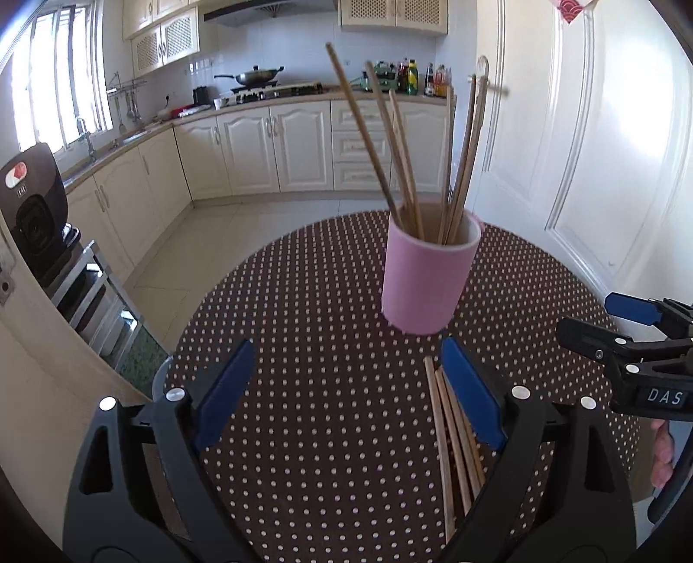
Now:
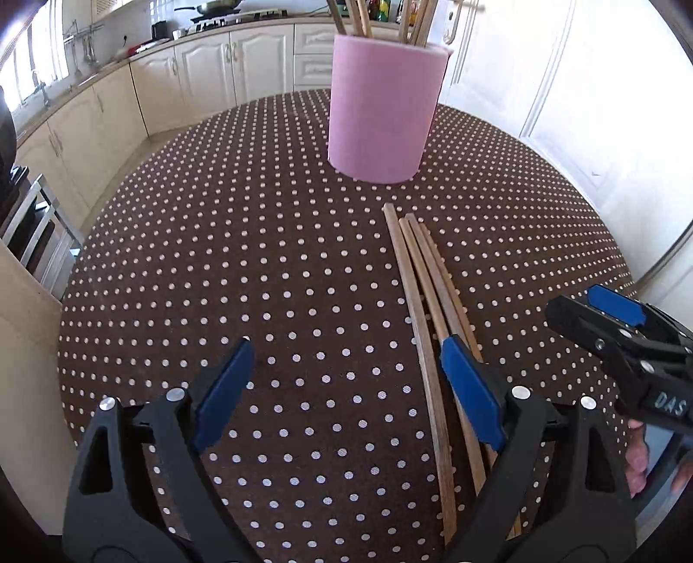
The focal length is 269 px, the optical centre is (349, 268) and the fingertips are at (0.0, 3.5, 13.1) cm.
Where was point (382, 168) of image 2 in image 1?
[426, 325]
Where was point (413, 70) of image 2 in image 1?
[452, 265]
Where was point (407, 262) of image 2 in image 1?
[438, 406]
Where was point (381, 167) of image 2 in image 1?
[425, 325]
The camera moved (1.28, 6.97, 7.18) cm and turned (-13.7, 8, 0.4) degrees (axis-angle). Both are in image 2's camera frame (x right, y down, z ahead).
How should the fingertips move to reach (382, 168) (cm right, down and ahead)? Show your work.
In image 1: (426, 325)
Lens distortion: too large to triangulate
Estimated depth ≈ 19.4 cm
Right of the camera ≈ 2.6 cm
Down from the camera ≈ -7.6 cm
Offset = (right, down, depth) - fingertips = (2.6, -7.6, 19.4) - (0.0, 3.5, 13.1) = (2.6, -11.1, 6.3) cm
Is that point where the fingertips would close? no
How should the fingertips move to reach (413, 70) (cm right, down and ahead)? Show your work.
In image 1: (452, 265)
Lens distortion: too large to triangulate
Estimated depth ≈ 13.0 cm
Right of the camera ≈ 4.0 cm
Down from the camera ≈ -12.3 cm
Offset = (right, down, depth) - fingertips = (4.0, -12.3, 13.0) - (0.0, 3.5, 13.1) = (4.0, -15.8, -0.1) cm
Is that point where the fingertips would close? no
